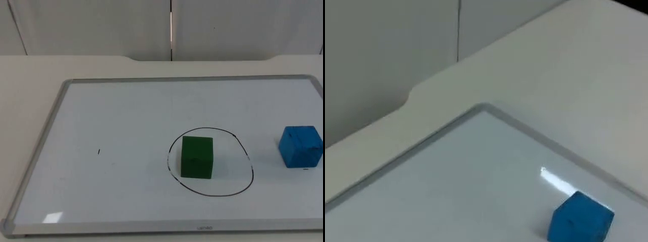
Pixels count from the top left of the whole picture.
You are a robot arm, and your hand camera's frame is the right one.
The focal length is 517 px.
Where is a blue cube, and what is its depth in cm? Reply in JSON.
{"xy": [580, 225], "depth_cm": 57.5}
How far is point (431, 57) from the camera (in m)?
0.857
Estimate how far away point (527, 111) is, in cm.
80.5
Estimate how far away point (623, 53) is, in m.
0.912
